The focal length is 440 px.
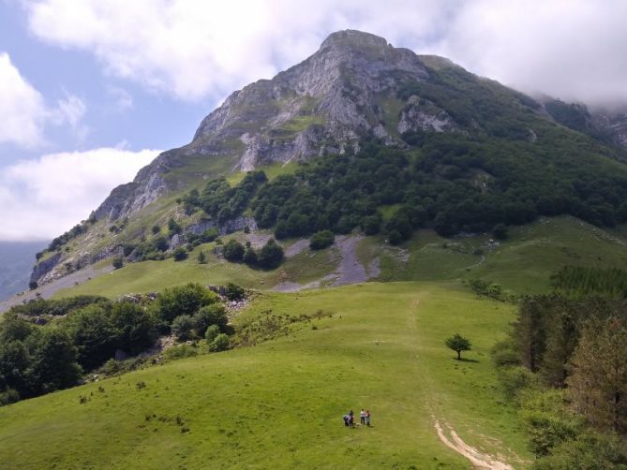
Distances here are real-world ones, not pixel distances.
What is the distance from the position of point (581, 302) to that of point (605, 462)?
161 feet

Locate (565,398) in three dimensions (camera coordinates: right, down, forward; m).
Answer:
(26.14, 16.96, 45.47)

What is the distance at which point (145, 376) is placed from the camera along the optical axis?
5619cm

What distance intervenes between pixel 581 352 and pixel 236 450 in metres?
35.3

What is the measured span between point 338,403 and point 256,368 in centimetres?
1454

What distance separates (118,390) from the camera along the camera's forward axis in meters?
51.7

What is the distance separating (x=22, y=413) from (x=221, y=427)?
24768 millimetres

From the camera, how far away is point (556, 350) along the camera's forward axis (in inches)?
2003

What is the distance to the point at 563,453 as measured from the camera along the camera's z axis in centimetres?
3241

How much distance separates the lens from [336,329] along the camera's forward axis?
78125mm

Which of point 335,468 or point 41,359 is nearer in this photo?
point 335,468

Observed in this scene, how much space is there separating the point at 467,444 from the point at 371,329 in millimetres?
41212

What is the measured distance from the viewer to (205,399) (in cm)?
4791

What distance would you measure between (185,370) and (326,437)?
2552 cm

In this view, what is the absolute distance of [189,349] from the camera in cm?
7712

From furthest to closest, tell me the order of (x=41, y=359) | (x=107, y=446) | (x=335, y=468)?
(x=41, y=359), (x=107, y=446), (x=335, y=468)

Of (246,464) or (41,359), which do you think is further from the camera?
(41,359)

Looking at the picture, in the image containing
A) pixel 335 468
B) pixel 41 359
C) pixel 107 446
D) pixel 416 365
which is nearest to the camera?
pixel 335 468

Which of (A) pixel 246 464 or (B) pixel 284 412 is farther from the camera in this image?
(B) pixel 284 412

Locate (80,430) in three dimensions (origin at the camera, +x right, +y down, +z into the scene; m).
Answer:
(-22.88, 19.16, 43.00)

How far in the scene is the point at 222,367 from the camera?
57.9 m

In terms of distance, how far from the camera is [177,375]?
55.0 metres

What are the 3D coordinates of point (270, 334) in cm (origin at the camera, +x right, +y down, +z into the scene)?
(-775, 1795, 7888)
